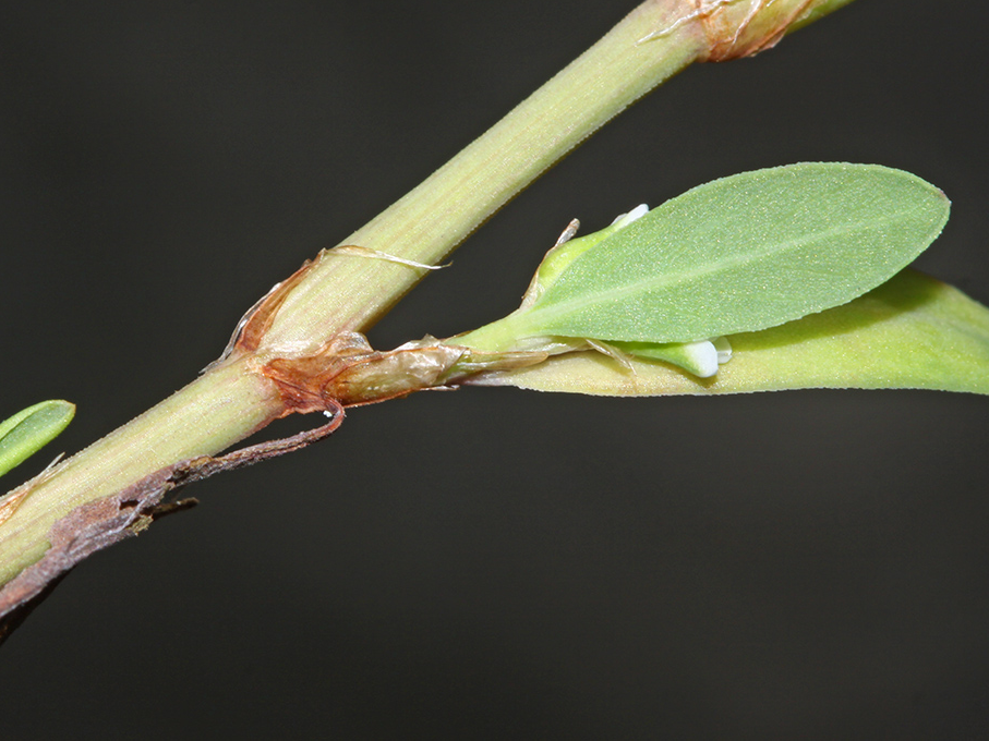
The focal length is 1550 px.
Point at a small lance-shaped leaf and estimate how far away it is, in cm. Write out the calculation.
Location: (734, 257)
Opposite edges: (455, 340), (945, 198)
Apparent size = √((945 − 455)² + (340 − 198)²) = 510 px
Actual size ≈ 1.2 cm
Depth = focal length × actual size / apparent size = 1550 × 1.2 / 510 = 3.6 cm
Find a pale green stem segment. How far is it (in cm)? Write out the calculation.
Location: (485, 178)
Opposite edges: (277, 342), (686, 33)
Apparent size = √((686 − 277)² + (342 − 33)²) = 513 px
Actual size ≈ 1.3 cm
Depth = focal length × actual size / apparent size = 1550 × 1.3 / 513 = 3.9 cm
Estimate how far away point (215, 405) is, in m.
0.037
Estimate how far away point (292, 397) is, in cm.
3.7
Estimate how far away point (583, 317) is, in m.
0.038
